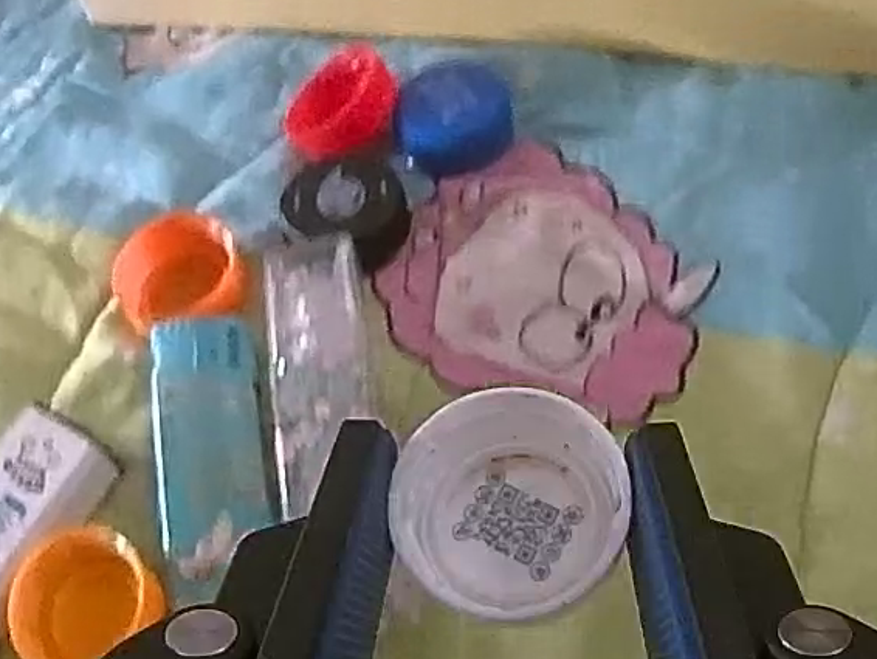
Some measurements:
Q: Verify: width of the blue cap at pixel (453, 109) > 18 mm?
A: yes
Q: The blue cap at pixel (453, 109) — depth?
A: approximately 231 mm
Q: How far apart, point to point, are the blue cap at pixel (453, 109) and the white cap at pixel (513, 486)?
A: approximately 126 mm
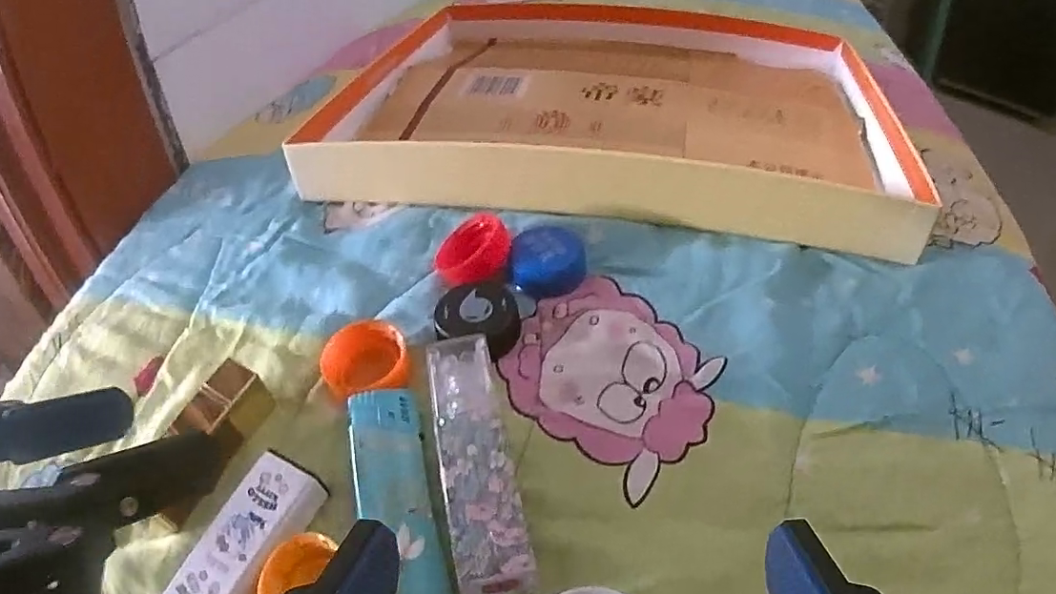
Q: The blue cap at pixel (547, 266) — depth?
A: approximately 211 mm
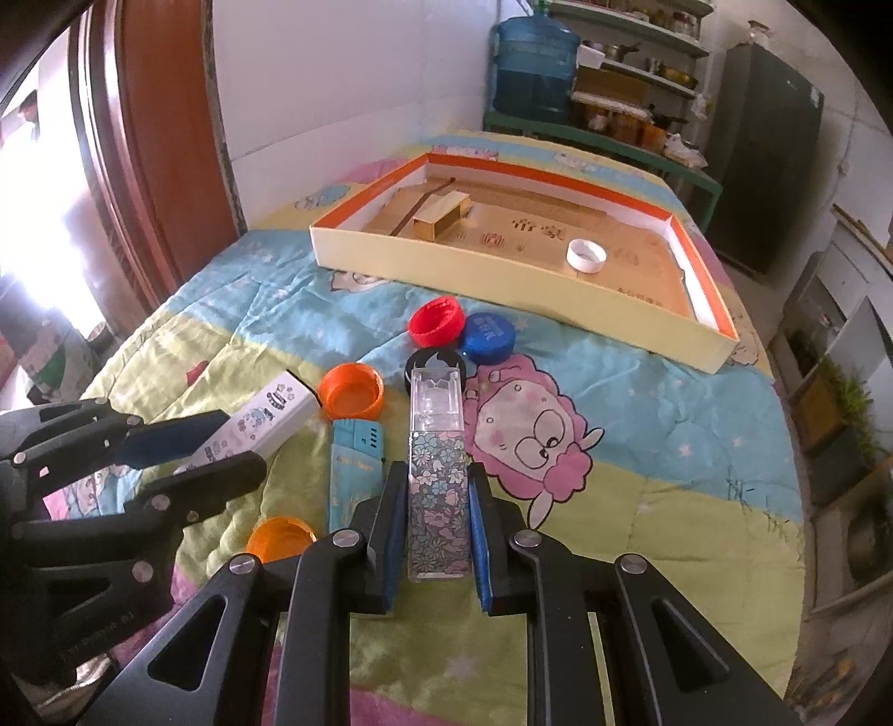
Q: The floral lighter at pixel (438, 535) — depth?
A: approximately 98 mm
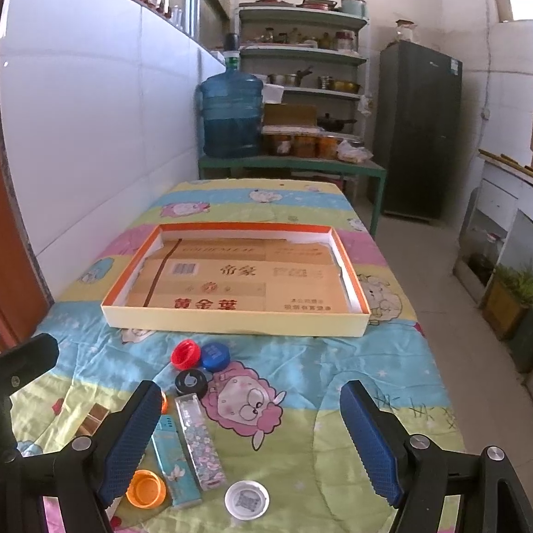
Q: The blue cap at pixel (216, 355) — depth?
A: approximately 268 mm
